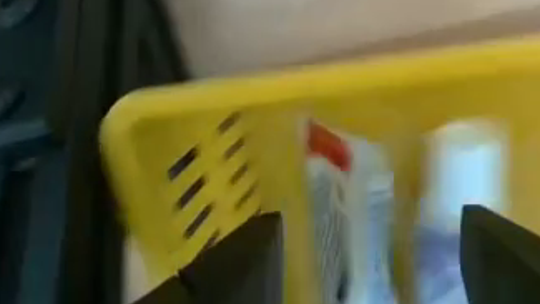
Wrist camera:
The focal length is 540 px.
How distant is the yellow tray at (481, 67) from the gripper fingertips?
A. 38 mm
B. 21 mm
A.
